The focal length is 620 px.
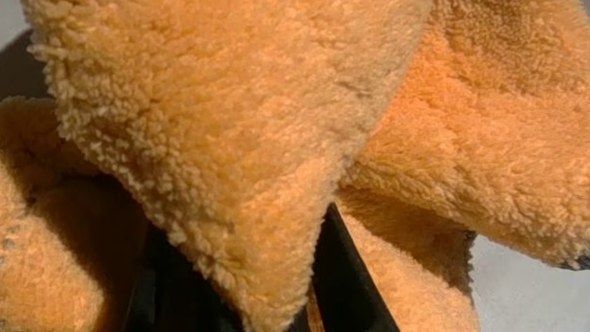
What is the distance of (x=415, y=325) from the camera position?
11.9 centimetres

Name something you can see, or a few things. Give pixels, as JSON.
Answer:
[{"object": "cloth", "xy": [245, 19]}]

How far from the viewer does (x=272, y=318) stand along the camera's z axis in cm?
8.0

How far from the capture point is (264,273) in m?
0.079

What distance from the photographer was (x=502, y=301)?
0.558 ft

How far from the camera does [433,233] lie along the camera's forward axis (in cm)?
12.1
